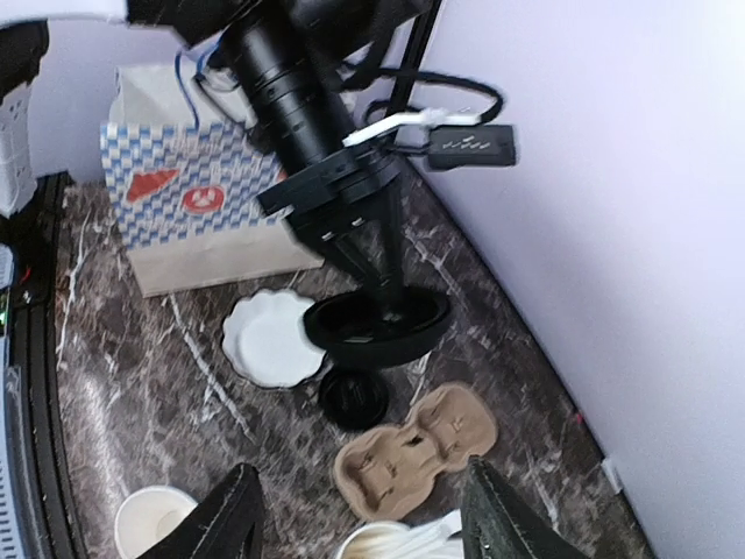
Quick check: is the white scalloped plate located at (268, 346) left or right of the hand in the frame? Answer in JSON. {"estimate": "left"}
Hey, is the black lid located at (353, 396) at most 60 centimeters away from the gripper's fingertips if you measure in a straight line? Answer in JSON. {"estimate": true}
After the gripper moves 20 centimeters in its pointing direction, are the fingertips short of the point level with the white scalloped plate located at (268, 346)? Answer in JSON. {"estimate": true}
